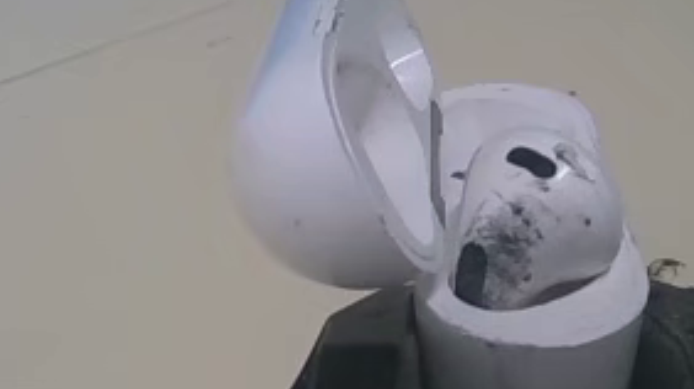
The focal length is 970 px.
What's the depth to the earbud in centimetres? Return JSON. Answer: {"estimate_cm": 7.5}
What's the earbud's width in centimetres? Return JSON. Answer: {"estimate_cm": 1.3}
